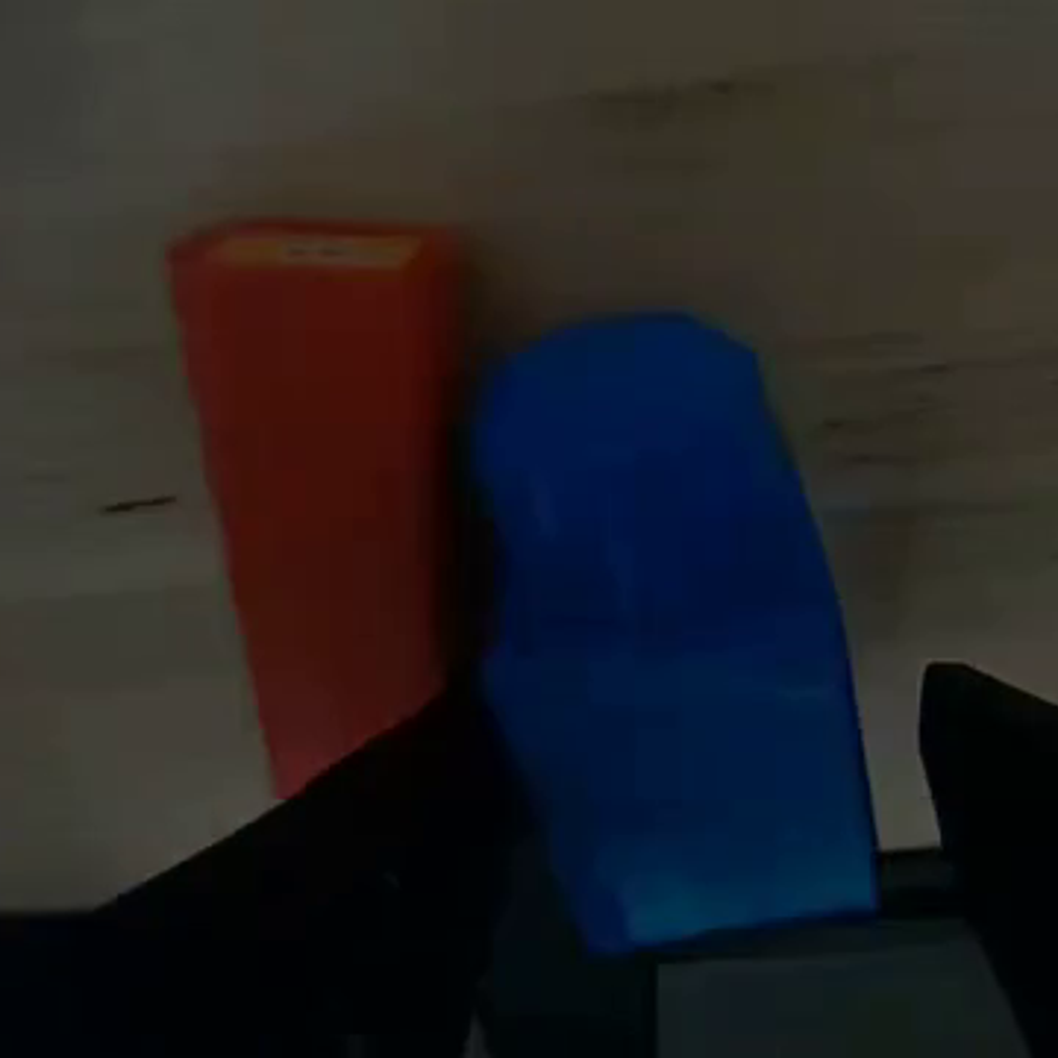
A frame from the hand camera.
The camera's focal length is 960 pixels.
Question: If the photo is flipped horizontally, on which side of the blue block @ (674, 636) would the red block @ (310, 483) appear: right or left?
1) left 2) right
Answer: 2

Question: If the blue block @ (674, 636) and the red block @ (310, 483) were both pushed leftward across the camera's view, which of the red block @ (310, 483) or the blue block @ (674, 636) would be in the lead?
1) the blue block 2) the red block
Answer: 2

